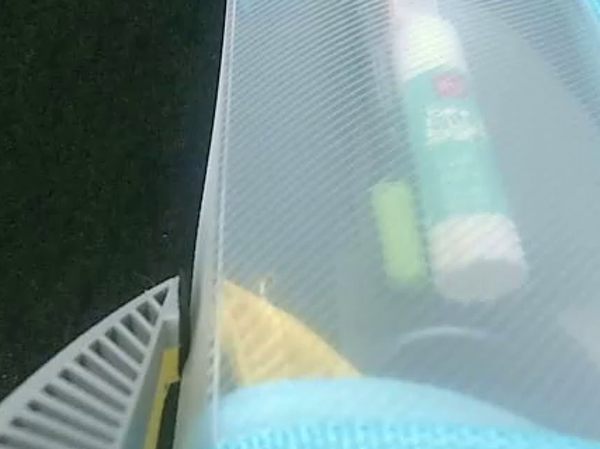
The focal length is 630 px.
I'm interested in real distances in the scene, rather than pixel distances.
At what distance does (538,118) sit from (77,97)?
0.158 metres

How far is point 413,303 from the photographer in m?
0.177

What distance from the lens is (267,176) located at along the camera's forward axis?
174mm

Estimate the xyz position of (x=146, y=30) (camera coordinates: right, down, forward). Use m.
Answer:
(-0.056, -0.071, 0.231)

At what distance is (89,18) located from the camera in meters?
0.229

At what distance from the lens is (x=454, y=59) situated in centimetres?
22.3

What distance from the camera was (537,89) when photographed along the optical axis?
22.7 centimetres

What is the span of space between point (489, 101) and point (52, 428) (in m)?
0.176

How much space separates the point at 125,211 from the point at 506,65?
0.143 metres

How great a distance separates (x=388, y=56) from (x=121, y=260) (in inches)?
4.40

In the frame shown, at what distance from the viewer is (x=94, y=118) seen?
8.56 inches

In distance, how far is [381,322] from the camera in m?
0.173

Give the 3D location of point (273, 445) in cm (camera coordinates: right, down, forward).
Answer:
(-0.4, 3.3, 9.5)

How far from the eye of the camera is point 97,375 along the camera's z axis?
103 mm

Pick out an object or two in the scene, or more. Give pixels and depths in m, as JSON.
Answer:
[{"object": "pouch", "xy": [287, 162], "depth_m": 0.180}, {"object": "glue stick", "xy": [448, 162], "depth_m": 0.197}]
